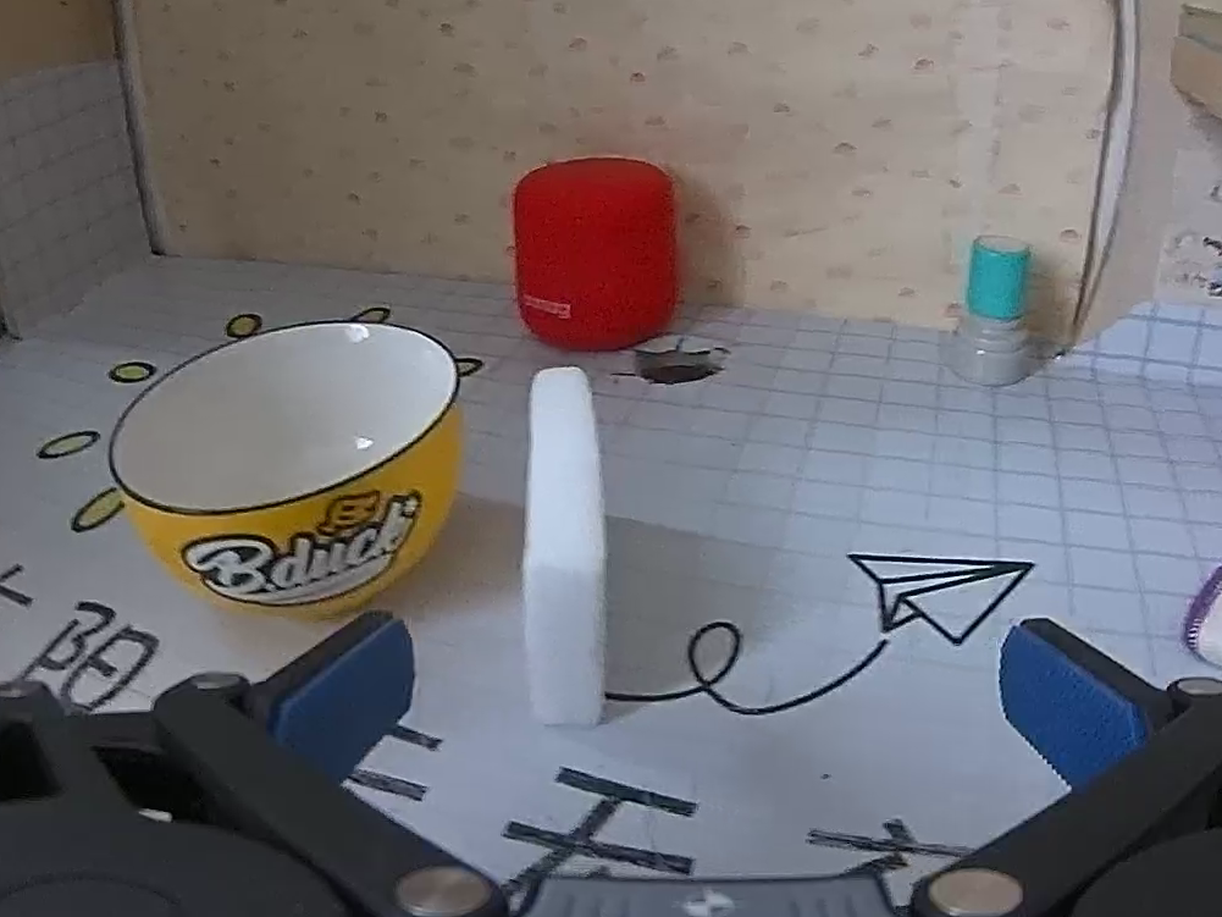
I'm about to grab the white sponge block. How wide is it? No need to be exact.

0.02 meters

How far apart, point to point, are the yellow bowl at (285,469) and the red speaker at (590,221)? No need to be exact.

0.18 meters

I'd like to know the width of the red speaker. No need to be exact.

0.08 meters

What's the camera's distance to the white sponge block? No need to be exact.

0.21 meters

